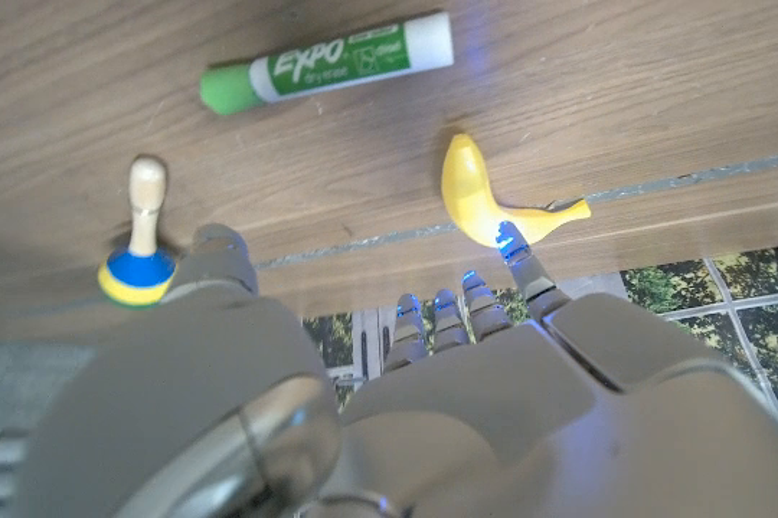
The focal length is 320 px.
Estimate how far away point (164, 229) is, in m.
0.290
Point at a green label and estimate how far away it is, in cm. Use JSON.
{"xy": [359, 56], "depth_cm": 14.1}
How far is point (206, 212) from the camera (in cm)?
26.8
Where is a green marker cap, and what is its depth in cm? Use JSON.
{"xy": [228, 92], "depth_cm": 15.4}
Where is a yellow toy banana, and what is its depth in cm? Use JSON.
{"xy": [477, 213], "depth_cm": 24.3}
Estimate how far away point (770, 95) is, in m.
0.202
